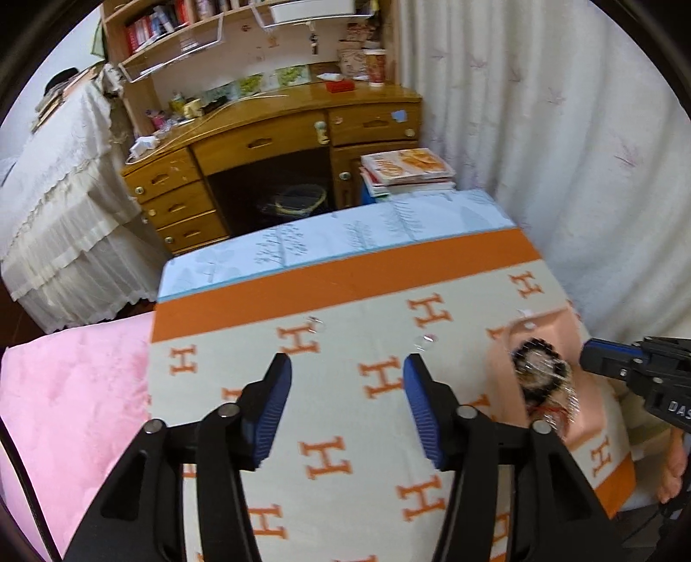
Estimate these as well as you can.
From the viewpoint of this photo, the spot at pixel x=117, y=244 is 826 mm away.
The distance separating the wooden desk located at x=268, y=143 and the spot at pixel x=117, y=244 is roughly 783 mm.
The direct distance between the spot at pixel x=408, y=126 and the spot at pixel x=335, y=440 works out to 997 mm.
